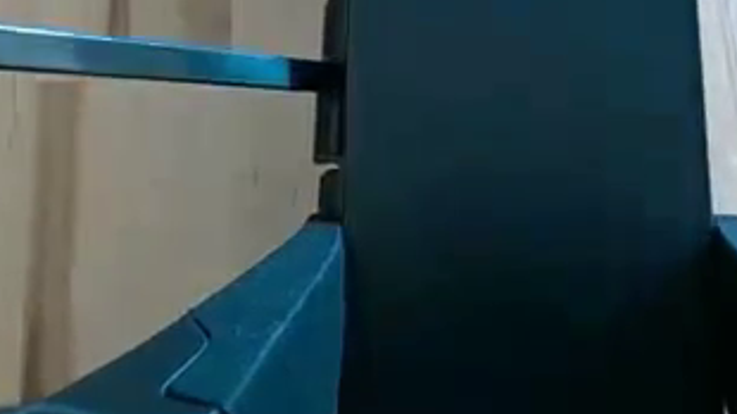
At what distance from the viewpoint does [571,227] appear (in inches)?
3.61

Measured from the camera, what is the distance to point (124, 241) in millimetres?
163

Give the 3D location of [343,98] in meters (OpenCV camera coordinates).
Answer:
(-0.003, -0.014, 0.098)

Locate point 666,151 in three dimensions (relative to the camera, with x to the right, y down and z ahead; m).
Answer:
(0.037, -0.007, 0.092)

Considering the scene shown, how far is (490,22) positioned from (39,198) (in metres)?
0.111

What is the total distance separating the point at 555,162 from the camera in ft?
0.304

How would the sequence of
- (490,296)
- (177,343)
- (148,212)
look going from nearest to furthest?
1. (177,343)
2. (490,296)
3. (148,212)

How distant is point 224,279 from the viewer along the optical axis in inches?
6.30

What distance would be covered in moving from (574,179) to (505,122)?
1.1cm

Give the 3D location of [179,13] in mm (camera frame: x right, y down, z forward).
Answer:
(-40, -42, 167)

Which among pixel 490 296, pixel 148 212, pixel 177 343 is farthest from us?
pixel 148 212

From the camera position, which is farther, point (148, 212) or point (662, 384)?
point (148, 212)

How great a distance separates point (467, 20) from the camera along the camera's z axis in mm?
96

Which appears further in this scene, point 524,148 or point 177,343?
point 524,148

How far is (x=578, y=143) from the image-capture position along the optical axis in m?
0.093

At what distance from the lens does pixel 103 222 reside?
0.539 ft

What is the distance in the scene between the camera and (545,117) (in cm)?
9.3

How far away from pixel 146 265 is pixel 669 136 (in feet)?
0.358

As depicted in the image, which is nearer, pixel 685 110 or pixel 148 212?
pixel 685 110

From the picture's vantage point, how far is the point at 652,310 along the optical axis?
90mm

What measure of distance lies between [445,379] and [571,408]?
0.58 inches
